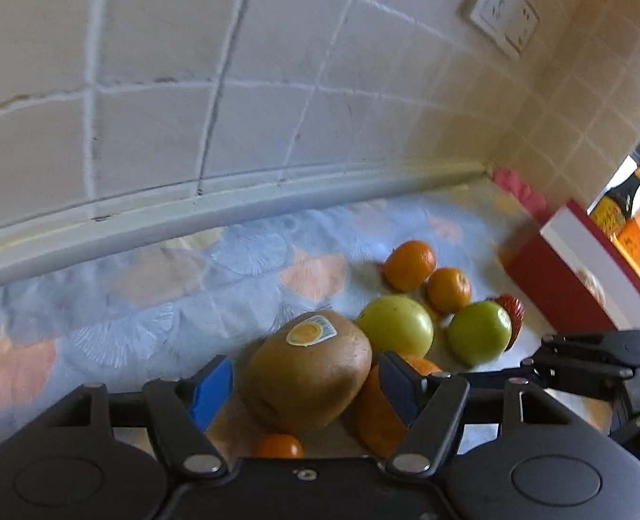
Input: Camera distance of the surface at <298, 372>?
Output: 5.7 inches
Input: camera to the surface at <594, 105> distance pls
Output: 15.3 inches
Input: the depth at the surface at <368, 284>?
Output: 10.2 inches
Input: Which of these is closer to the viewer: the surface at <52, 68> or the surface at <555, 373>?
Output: the surface at <52, 68>
